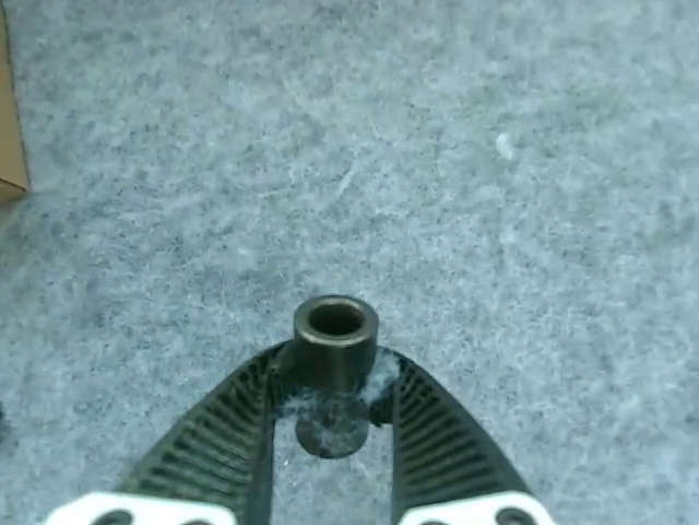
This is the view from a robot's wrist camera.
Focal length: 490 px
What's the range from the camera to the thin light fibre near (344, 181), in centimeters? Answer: 16.8 cm
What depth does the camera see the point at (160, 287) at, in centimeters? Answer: 17.4 cm
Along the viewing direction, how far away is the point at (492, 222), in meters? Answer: 0.157 m
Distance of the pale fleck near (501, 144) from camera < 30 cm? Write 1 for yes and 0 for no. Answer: 1
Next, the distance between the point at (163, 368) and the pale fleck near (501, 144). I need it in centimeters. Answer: 13.6 cm
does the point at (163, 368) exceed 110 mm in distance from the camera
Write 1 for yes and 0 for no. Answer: 1
